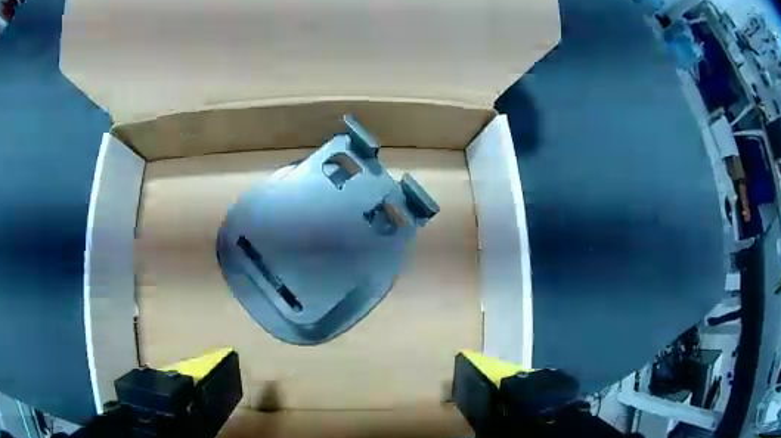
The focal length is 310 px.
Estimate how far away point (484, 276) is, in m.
0.142
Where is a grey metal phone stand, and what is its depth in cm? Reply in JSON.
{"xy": [347, 205], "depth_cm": 13.1}
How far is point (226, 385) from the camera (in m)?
0.090
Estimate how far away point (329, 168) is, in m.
0.133
